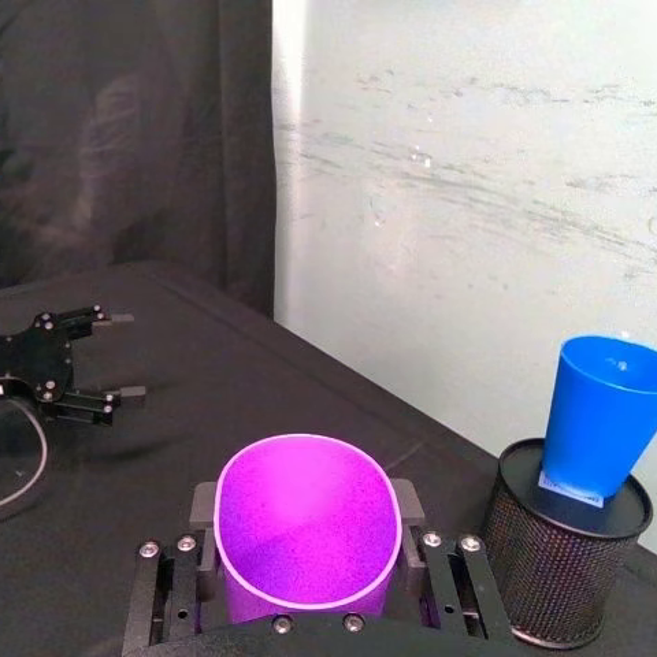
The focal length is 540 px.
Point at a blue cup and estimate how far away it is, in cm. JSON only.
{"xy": [635, 396], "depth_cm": 27.2}
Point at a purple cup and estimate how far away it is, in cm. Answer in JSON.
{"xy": [307, 509], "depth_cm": 17.0}
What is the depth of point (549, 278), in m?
0.673
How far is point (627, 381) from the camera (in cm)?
31.9
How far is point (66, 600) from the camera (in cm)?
35.2
